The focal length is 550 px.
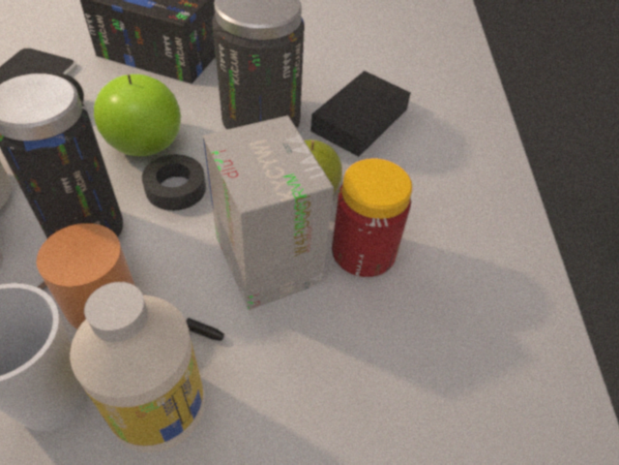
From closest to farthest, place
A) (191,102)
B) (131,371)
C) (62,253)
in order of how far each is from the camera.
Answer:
(131,371) → (62,253) → (191,102)

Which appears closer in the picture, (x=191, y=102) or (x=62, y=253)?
(x=62, y=253)

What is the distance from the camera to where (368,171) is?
1.435 ft

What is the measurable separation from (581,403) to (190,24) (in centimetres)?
53.3

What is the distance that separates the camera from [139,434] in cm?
36.0

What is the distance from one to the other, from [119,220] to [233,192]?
164 millimetres

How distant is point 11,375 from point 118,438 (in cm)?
10.0

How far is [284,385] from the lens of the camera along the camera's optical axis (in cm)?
42.4

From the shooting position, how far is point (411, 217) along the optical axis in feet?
1.765

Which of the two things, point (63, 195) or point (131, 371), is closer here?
point (131, 371)

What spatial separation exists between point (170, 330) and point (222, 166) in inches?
4.96

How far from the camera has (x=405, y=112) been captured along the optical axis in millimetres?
641

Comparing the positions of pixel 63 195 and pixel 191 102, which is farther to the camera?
pixel 191 102

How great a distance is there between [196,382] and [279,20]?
0.316 metres

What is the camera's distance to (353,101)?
607mm

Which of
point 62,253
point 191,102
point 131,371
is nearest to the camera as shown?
point 131,371

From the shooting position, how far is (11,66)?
25.16 inches

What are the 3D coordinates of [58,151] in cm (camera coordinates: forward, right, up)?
(39.7, -17.6, 5.7)

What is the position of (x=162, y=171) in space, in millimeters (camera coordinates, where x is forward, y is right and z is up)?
(543, -142, 59)

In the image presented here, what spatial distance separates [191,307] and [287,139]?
164 millimetres

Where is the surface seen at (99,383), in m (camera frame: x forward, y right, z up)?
(0.312, -0.117, -0.084)

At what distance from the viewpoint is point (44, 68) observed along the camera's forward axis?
640 millimetres

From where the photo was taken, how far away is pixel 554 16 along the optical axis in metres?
2.460
